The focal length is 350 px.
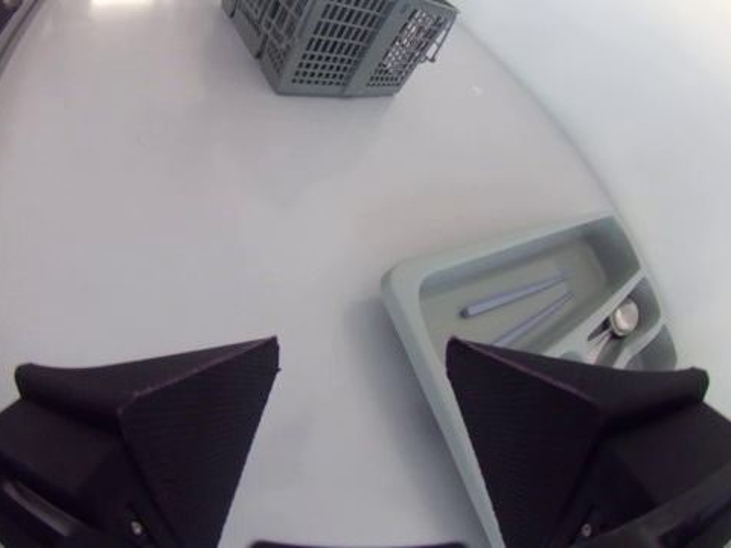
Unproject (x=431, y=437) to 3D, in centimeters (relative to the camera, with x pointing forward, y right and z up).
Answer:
(18.1, 3.8, -9.5)

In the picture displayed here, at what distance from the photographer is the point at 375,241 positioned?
0.229 metres

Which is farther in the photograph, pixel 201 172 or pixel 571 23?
pixel 571 23

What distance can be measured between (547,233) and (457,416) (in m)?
0.169

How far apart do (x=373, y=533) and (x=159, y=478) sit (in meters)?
0.143

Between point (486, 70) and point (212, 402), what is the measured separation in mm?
688

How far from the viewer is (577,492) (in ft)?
0.145

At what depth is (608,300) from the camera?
0.815ft

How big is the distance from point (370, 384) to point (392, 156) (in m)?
0.189

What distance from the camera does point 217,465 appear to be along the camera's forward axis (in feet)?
0.221

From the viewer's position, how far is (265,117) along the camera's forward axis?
0.237m

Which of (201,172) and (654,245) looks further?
(654,245)

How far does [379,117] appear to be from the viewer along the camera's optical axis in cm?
30.1

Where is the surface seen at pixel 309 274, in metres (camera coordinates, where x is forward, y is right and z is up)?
(0.196, -0.032, -0.001)

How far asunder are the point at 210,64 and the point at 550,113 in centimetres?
68.0

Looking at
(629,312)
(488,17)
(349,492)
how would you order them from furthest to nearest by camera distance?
(488,17)
(629,312)
(349,492)

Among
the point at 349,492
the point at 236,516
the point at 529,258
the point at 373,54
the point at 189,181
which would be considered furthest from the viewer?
the point at 529,258

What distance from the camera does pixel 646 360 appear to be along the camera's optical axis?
31.9 cm

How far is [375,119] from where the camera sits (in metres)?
0.297

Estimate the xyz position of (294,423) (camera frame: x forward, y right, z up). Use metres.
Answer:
(0.155, -0.034, -0.073)

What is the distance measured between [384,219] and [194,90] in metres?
0.182

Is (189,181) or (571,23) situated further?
(571,23)

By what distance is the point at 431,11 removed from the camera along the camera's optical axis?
0.738 feet
